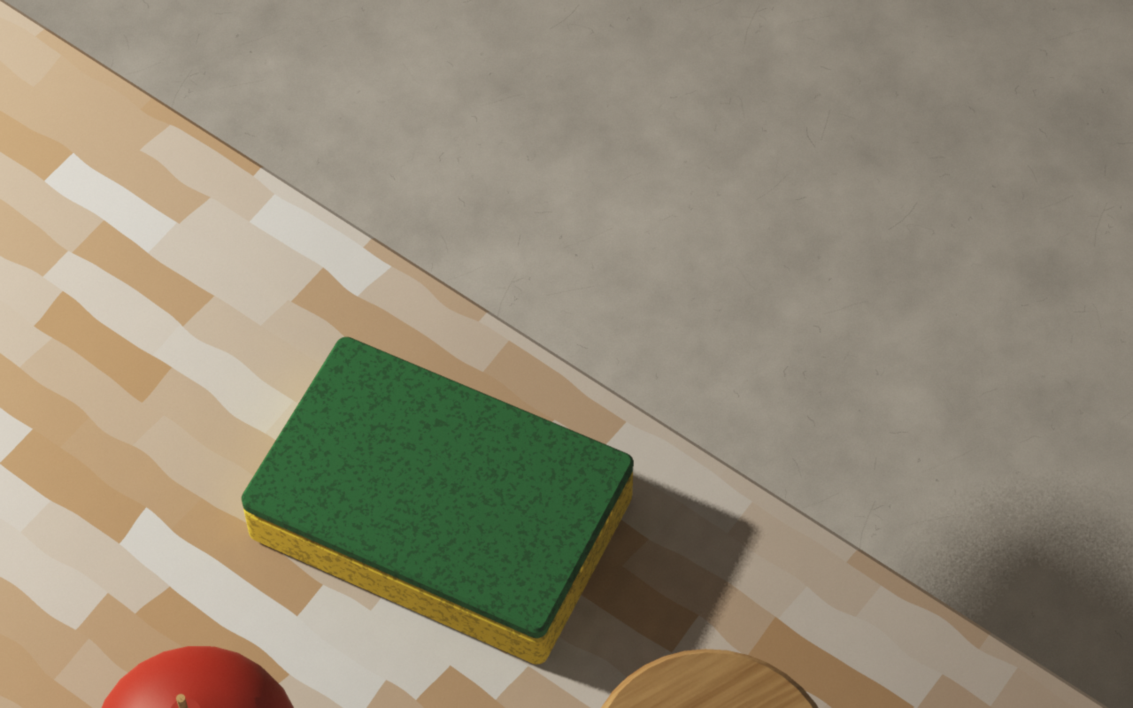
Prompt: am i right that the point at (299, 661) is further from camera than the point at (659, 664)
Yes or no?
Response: Yes.

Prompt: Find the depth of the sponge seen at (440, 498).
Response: 0.817 meters.

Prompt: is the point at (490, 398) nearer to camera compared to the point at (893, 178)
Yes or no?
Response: Yes.

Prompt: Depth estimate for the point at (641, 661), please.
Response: 0.816 meters.

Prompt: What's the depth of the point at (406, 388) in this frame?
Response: 0.838 meters.

